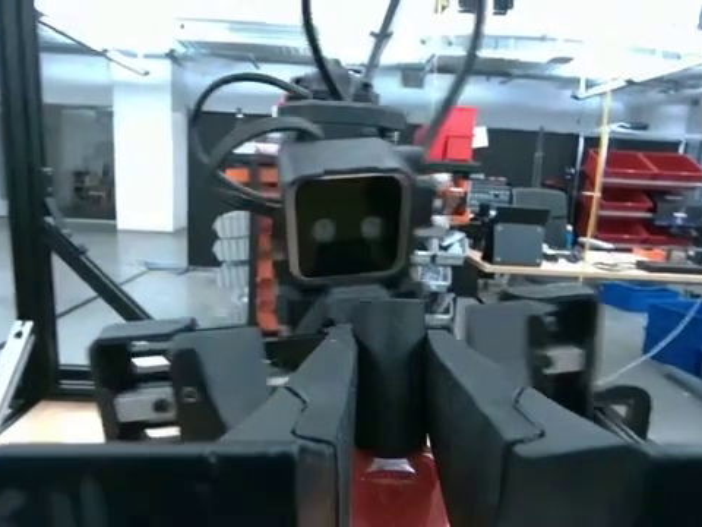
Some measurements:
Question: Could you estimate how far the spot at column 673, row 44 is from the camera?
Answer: About 14.8 feet

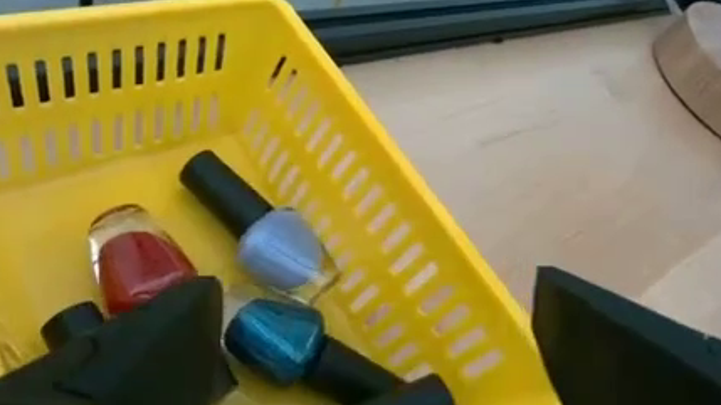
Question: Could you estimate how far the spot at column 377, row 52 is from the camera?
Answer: About 0.9 feet

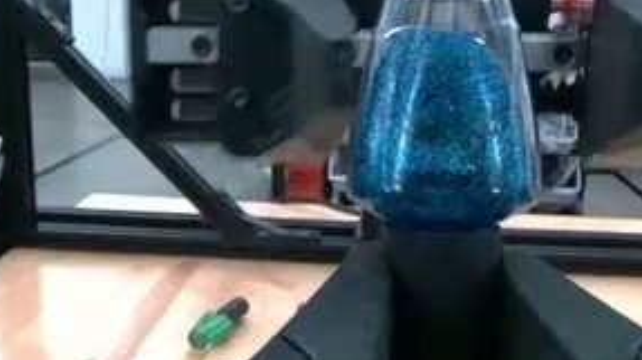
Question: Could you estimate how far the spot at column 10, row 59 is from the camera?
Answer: About 2.2 feet

